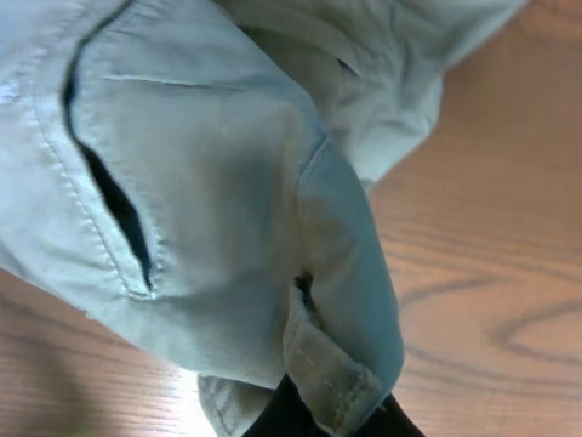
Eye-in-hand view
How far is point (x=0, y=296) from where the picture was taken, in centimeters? 29.6 centimeters
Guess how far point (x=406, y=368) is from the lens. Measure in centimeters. 29.7 centimeters
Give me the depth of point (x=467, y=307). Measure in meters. 0.290 meters
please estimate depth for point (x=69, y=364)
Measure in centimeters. 30.3 centimeters
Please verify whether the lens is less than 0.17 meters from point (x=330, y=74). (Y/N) N
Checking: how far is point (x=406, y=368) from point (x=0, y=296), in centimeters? 29.8 centimeters
